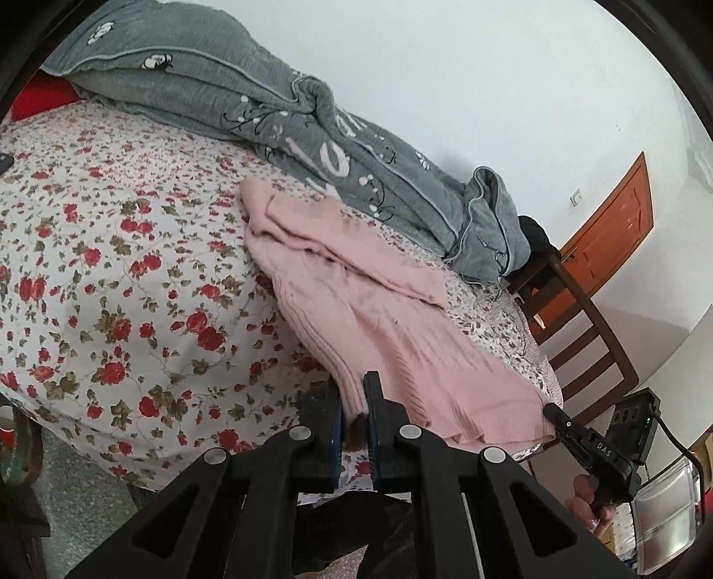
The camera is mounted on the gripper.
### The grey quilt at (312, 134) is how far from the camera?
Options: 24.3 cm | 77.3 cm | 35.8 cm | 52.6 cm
52.6 cm

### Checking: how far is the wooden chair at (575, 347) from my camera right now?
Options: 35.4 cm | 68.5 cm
68.5 cm

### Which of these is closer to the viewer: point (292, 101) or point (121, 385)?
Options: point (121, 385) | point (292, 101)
point (121, 385)

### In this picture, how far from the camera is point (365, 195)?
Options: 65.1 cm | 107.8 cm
65.1 cm

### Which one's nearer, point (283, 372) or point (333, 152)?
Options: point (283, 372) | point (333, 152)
point (283, 372)

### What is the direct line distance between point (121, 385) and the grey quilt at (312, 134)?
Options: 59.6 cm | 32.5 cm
59.6 cm

